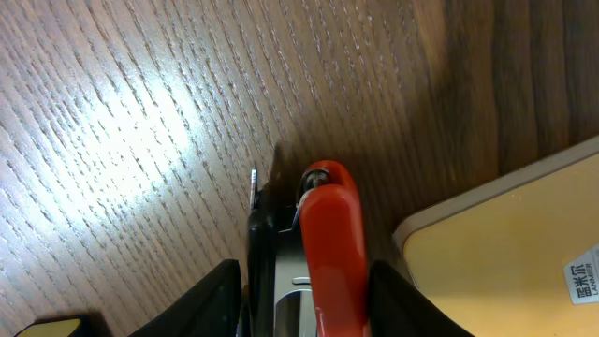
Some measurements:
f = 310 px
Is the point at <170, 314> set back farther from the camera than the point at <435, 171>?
Nope
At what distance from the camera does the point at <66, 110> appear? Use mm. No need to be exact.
87 mm
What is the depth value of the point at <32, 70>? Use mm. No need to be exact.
83 mm
